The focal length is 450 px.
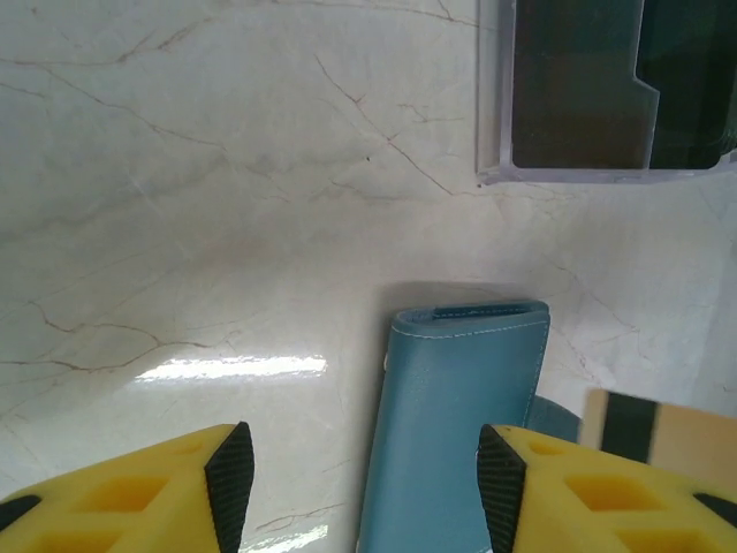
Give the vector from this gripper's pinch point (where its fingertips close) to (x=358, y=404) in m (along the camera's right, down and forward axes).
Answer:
(-0.002, 0.007, 0.057)

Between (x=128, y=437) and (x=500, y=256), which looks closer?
(x=128, y=437)

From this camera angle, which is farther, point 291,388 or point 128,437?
point 291,388

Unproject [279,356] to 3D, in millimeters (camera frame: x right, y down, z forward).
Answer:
(-24, 22, 129)

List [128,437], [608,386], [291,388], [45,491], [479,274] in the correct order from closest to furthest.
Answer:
[45,491], [128,437], [291,388], [479,274], [608,386]

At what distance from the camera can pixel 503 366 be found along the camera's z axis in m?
0.161

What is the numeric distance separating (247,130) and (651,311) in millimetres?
236

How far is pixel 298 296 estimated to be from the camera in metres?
0.128

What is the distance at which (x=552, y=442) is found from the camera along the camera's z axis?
79 millimetres

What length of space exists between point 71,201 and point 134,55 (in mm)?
33

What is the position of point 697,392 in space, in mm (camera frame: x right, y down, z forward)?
(234, 80, 313)

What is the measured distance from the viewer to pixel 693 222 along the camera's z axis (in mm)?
244

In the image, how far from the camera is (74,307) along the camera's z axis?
0.324 feet

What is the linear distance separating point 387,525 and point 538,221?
0.123 m

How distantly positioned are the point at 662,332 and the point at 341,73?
0.798 ft

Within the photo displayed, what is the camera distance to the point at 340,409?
0.480ft

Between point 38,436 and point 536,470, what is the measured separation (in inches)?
4.16

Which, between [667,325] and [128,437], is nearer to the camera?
[128,437]

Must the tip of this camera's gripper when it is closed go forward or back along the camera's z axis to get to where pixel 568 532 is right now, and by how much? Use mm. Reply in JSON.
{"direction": "back", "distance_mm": 37}

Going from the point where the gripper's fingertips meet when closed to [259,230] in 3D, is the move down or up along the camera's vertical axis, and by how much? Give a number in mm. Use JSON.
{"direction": "up", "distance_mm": 47}

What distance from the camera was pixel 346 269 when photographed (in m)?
0.134

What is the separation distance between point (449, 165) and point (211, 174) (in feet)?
0.244

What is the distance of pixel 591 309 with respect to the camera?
0.692ft

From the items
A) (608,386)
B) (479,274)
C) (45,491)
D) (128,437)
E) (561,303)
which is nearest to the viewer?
(45,491)

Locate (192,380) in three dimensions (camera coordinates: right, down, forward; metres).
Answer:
(-0.044, 0.027, 0.118)

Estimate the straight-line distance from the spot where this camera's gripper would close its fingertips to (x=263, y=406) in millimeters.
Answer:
48

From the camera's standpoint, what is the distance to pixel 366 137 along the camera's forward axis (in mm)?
126
